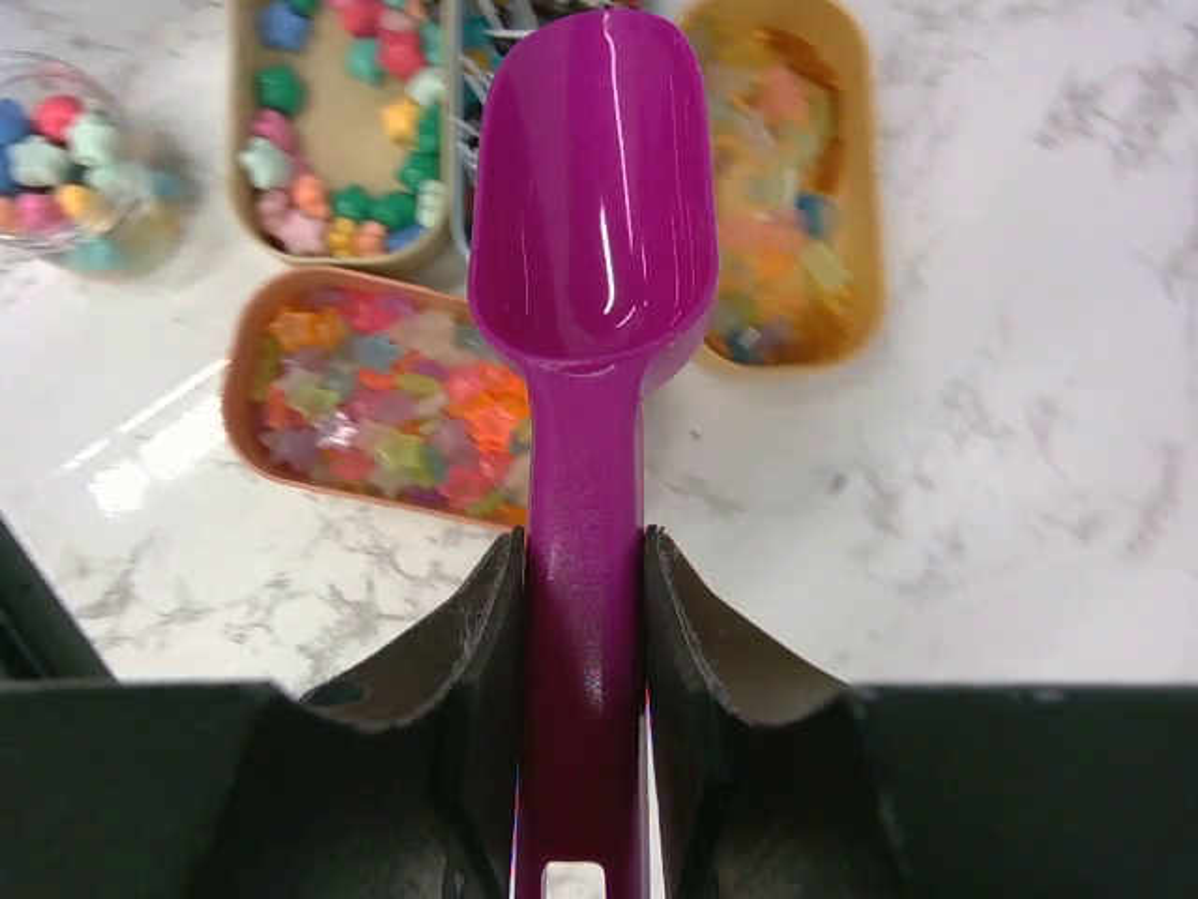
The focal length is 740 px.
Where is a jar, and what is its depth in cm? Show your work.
Position in the image: (94, 191)
Edges: (95, 81), (95, 278)
Apparent size = 278 - 81 = 197 px
Actual size ≈ 9.4 cm
Distance = focal length · actual size / apparent size = 740 · 9.4 / 197 = 35.3 cm
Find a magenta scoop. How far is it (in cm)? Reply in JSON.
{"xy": [592, 253], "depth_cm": 16.4}
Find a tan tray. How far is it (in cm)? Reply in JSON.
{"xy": [347, 145], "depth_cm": 37.3}
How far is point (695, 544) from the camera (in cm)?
38.4
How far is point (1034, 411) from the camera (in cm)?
40.0
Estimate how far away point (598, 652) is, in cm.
12.3
